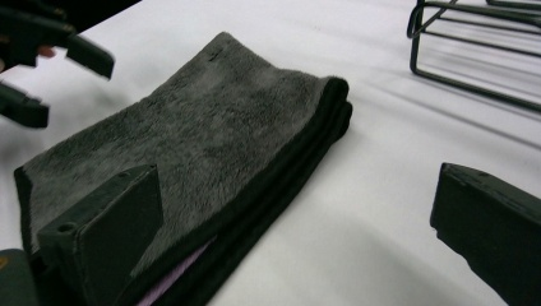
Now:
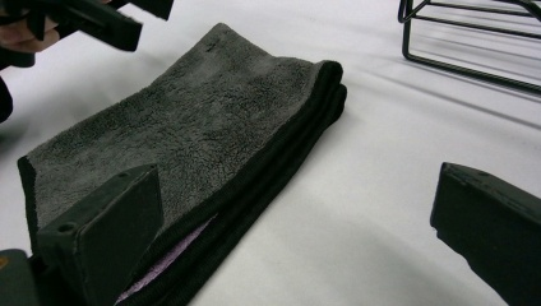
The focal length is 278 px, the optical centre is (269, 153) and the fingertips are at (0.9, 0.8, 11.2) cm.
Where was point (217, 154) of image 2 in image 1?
[217, 173]
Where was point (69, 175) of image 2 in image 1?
[66, 188]
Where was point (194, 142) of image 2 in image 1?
[194, 158]
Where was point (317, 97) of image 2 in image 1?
[321, 115]
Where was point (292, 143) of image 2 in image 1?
[295, 162]
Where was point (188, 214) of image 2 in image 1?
[186, 237]
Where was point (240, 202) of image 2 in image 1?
[240, 223]
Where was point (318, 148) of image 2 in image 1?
[322, 167]
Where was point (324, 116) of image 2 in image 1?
[329, 134]
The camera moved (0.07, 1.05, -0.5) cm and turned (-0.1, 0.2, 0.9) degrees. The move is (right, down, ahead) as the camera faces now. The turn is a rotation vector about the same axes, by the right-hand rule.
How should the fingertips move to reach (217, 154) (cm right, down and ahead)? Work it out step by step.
In image 1: (217, 173)
Lens distortion: small
Corrected for the turn = (217, 173) rotated by (0.1, -0.2, -0.9) degrees = (216, 173)
Parallax in y = 173 − 154 = 19 px
Pixels from centre = 173 − 153 = 20 px
Depth = (focal length × move down − pixels from centre × move ahead) ÷ parallax = (278 × 1.05 − 20 × (-0.5)) ÷ 19 = (291.9 − (-10)) ÷ 19 = 301.9 ÷ 19 = 15.9 cm
Right of the camera = (x − centre x) × depth ÷ focal length = (217 − 269) × 15.9 ÷ 278 = -3.0 cm
Down from the camera = (y − centre y) × depth ÷ focal length = (154 − 153) × 15.9 ÷ 278 = 0.1 cm
Offset = (right, down, depth) − fingertips = (-3.0, 0.1, 15.9) − (0.9, 0.8, 11.2) = (-3.9, -0.7, 4.7) cm
Would closing now pinch that exact spot? no
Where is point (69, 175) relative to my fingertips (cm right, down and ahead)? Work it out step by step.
In image 1: (66, 188)
Lens distortion: small
Corrected for the turn = (66, 188) rotated by (0.1, -0.2, -0.9) degrees = (65, 191)
Parallax in y = 191 − 175 = 16 px
Pixels from centre = 191 − 153 = 38 px
Depth = (focal length × move down − pixels from centre × move ahead) ÷ parallax = (278 × 1.05 − 38 × (-0.5)) ÷ 16 = (291.9 − (-19)) ÷ 16 = 310.9 ÷ 16 = 19.4 cm
Right of the camera = (x − centre x) × depth ÷ focal length = (69 − 269) × 19.4 ÷ 278 = -14.0 cm
Down from the camera = (y − centre y) × depth ÷ focal length = (175 − 153) × 19.4 ÷ 278 = 1.5 cm
Offset = (right, down, depth) − fingertips = (-14.0, 1.5, 19.4) − (0.9, 0.8, 11.2) = (-14.9, 0.7, 8.2) cm
Would closing now pinch that exact spot? no
